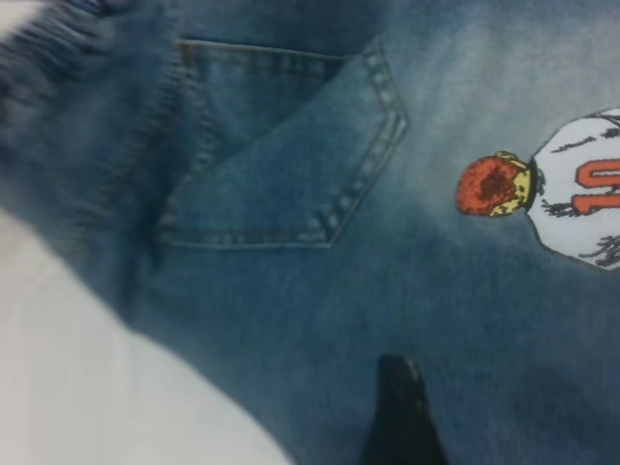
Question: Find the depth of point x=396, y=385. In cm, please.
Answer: Approximately 10.9 cm

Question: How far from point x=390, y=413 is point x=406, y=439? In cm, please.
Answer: Approximately 0.8 cm

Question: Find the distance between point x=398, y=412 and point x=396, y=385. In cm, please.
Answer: Approximately 1.0 cm

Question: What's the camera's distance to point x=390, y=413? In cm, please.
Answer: Approximately 9.9 cm

